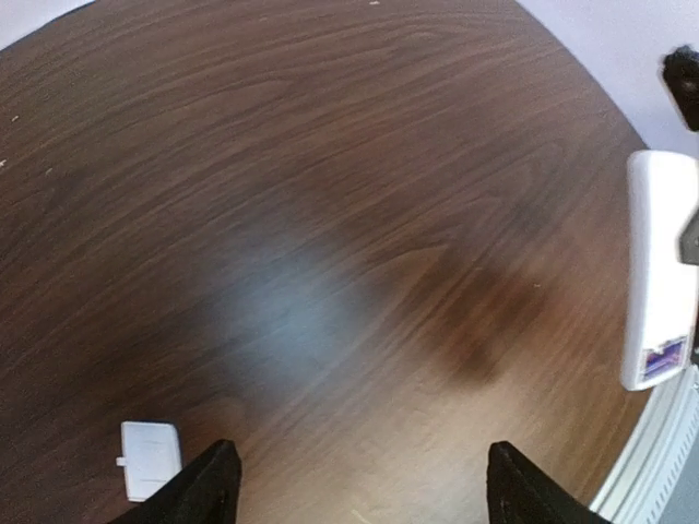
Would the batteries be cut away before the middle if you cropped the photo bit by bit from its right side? yes
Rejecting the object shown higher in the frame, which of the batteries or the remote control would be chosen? the batteries
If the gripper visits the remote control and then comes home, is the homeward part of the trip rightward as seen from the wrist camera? no
